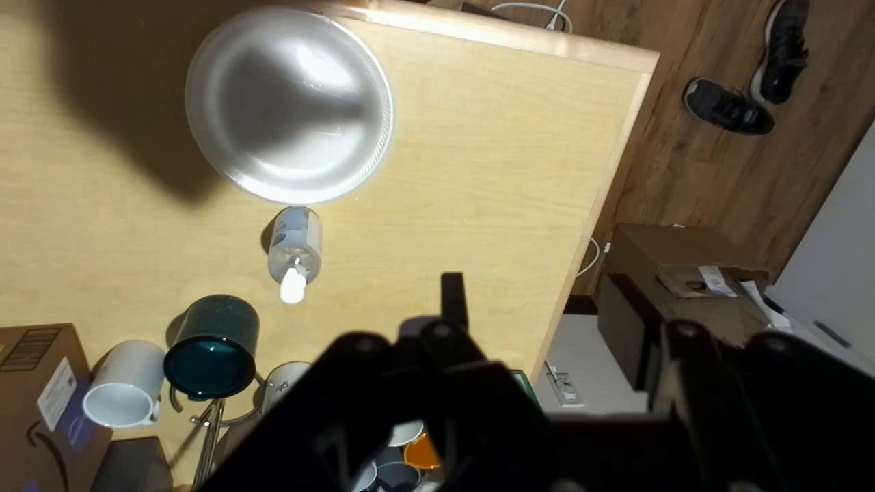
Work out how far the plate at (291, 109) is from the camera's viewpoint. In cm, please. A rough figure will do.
56 cm
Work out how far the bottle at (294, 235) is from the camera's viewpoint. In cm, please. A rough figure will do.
56 cm
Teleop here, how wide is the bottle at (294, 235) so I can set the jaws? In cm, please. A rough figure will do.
6 cm
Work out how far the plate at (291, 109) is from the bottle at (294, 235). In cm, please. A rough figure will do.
14 cm
